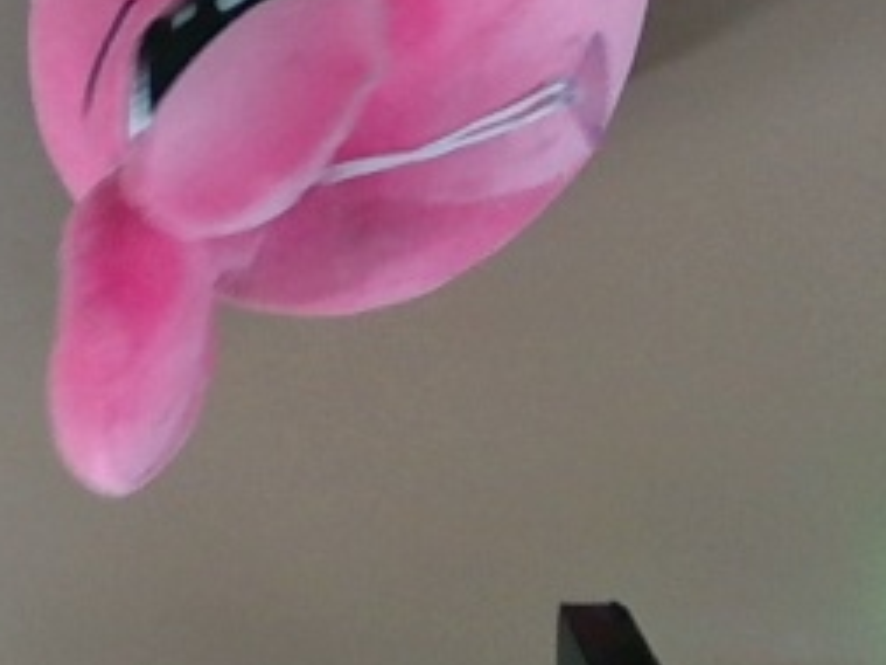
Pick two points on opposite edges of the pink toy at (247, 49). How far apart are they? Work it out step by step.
Physical size: about 14.5 cm
Endpoints: (34, 61), (639, 27)
Size in pixels = sqrt((639 - 34)^2 + (61 - 27)^2) = 606 px
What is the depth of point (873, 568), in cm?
54.3
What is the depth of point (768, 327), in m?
0.477
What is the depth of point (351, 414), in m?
0.544
